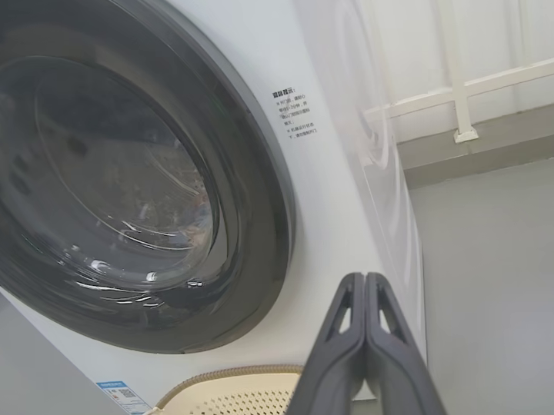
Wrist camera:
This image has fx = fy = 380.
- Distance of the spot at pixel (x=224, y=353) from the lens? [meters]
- 0.566 meters or so.
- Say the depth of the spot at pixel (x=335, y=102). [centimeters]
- 35.3 centimeters or so.
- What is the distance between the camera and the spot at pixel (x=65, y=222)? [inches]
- I'd say 22.5 inches.
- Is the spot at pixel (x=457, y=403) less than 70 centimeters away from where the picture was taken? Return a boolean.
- True
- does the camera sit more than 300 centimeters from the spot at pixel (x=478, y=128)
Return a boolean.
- False
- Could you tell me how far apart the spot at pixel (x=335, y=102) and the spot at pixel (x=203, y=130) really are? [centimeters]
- 12.2 centimeters or so.
